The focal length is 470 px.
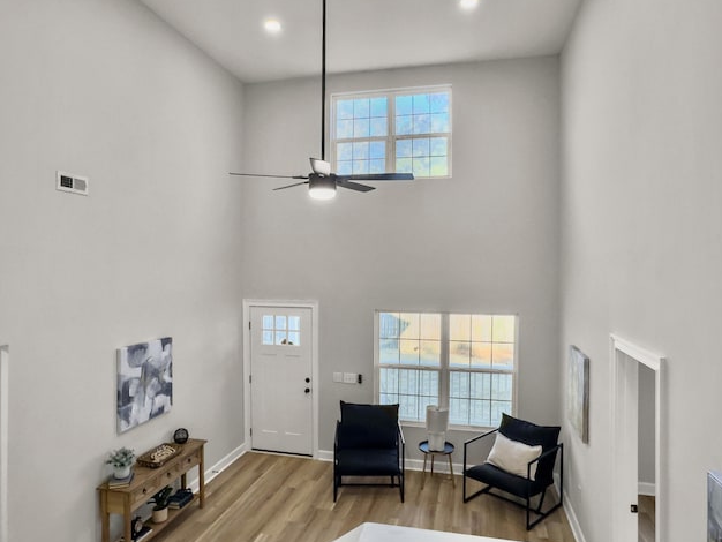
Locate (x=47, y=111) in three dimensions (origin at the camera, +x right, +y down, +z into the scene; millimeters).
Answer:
(-2352, -1200, 3514)

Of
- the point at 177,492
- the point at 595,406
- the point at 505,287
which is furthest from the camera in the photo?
the point at 505,287

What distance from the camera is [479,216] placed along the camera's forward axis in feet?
19.2

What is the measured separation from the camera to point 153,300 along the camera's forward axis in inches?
186

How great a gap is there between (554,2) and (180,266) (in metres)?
4.66

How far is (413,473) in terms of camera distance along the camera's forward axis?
592 cm

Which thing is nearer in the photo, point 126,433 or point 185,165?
point 126,433

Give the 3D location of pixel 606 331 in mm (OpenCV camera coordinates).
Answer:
(1906, 471, 3647)

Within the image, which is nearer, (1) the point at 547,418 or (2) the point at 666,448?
(2) the point at 666,448

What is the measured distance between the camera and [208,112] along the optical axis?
5675 mm

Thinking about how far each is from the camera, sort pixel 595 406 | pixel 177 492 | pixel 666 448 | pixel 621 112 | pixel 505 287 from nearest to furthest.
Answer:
pixel 666 448 < pixel 621 112 < pixel 595 406 < pixel 177 492 < pixel 505 287

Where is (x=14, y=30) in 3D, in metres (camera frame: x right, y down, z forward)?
(-2.41, -1.67, 3.25)

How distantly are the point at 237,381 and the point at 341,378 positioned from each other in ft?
4.73

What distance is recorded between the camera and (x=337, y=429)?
5.66 metres

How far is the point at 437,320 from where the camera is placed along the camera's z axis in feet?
19.9

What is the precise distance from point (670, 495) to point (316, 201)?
4894 millimetres

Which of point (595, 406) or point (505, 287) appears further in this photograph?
point (505, 287)

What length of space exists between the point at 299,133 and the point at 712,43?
5058mm

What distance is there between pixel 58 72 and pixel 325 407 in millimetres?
4711

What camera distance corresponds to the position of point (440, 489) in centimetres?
544

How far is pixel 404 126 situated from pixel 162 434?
4.65m

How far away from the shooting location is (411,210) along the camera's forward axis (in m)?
6.04

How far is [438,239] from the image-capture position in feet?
19.6
